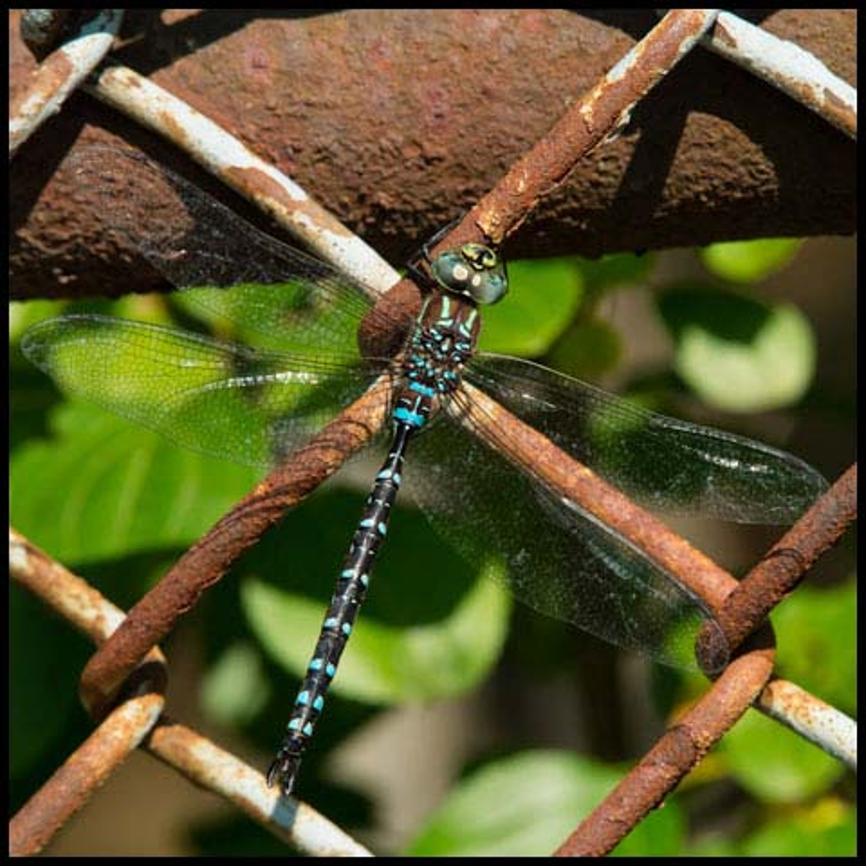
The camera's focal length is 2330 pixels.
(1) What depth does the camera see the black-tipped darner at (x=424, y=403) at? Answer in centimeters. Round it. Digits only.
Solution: 25
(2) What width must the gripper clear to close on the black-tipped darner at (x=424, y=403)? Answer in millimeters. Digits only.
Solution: 83
